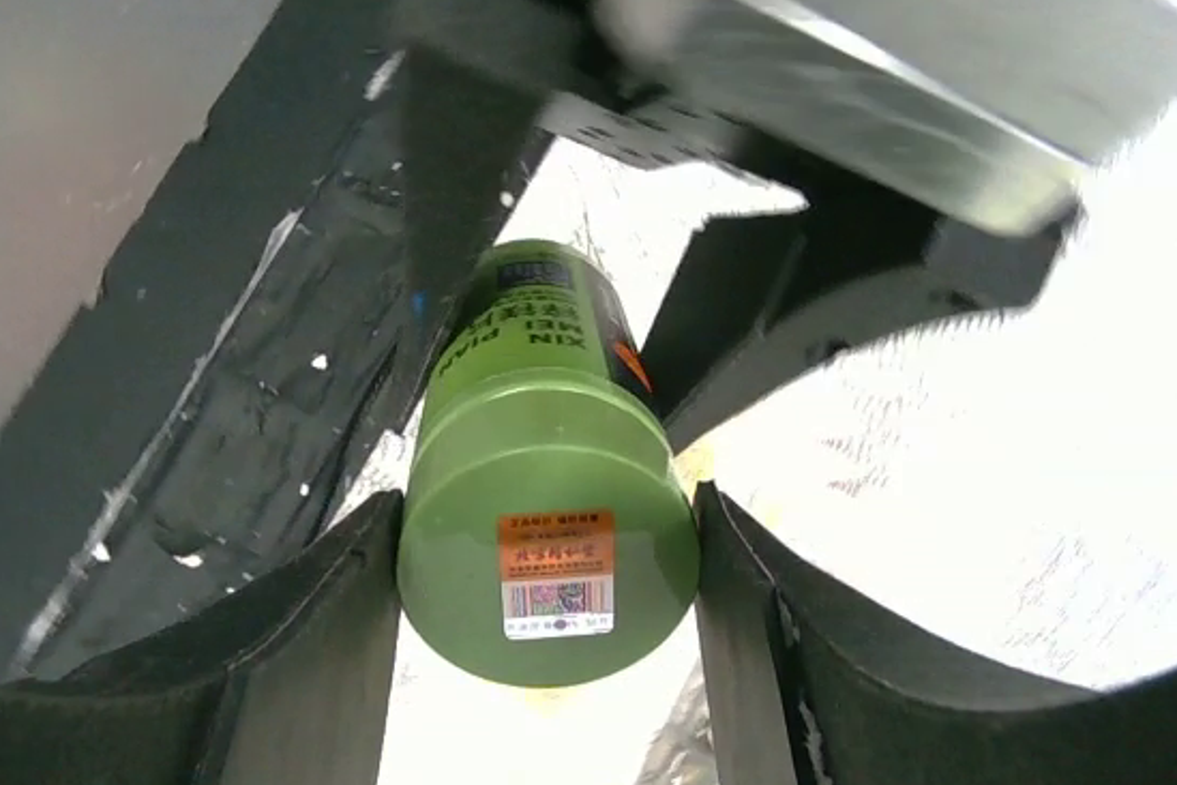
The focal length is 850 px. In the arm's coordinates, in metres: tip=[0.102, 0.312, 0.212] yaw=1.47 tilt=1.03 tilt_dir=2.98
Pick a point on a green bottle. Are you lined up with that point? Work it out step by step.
Green bottle: pixel (547, 554)
Where the gripper would land if lowered straight down: (552, 510)
Error right in the image ≈ -0.002 m
Error up in the image ≈ -0.007 m
Image right, in the arm's axes = (cos(yaw), sin(yaw)) = (cos(1.47), sin(1.47)) = (0.101, 0.995)
Image up, in the arm's axes = (-sin(yaw), cos(yaw)) = (-0.995, 0.101)
Move = error right × image right + error up × image up = -0.002 × (0.101, 0.995) + (-0.007) × (-0.995, 0.101) = (0.007, -0.003) m
Target = tip + move = (0.102, 0.312) + (0.007, -0.003) = (0.109, 0.309) m
Length of the move = √(0.007² + (-0.003)²) = 0.008 m
Lined up (within 0.02 m)? 0.008 < 0.02, so yes
